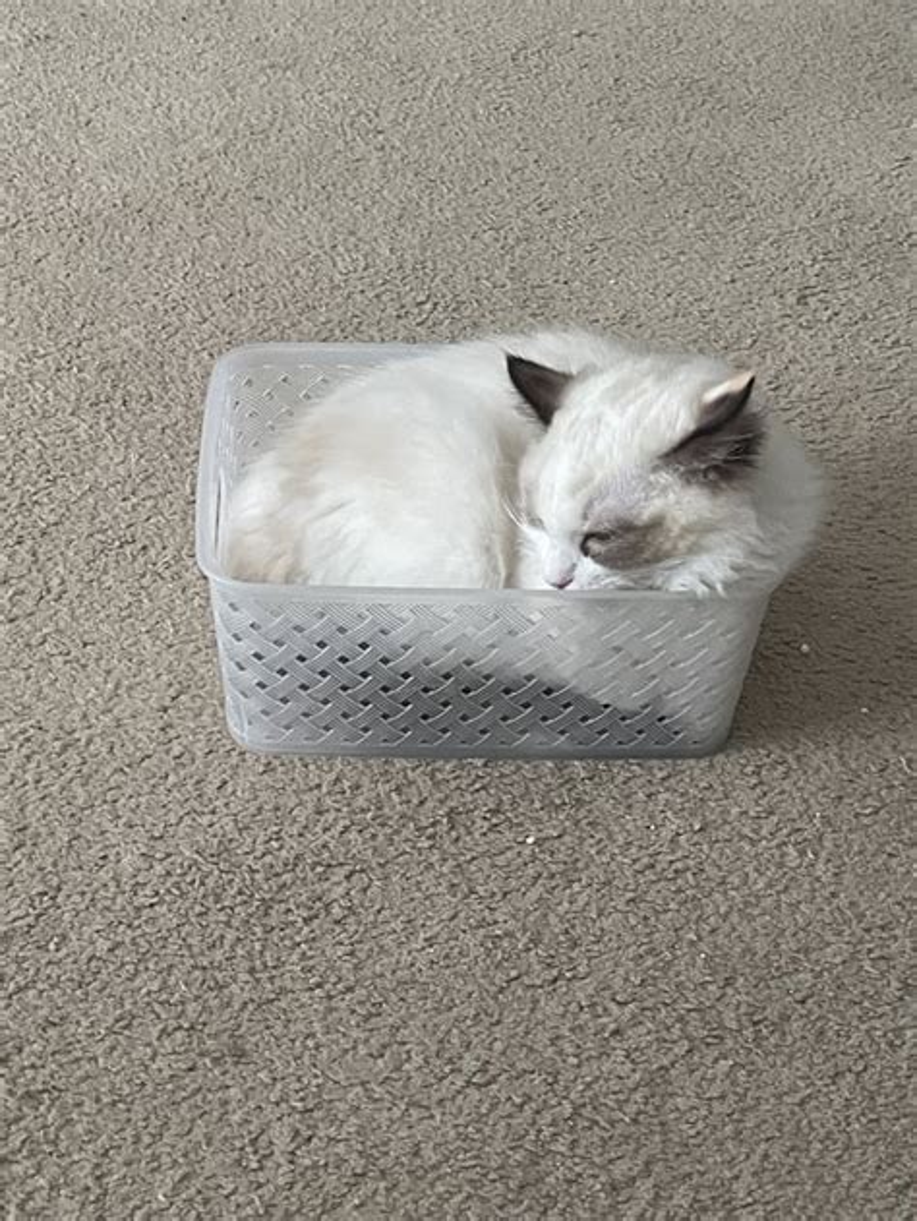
How big is the translucent plastic container along its longest side?
0.9 ft.
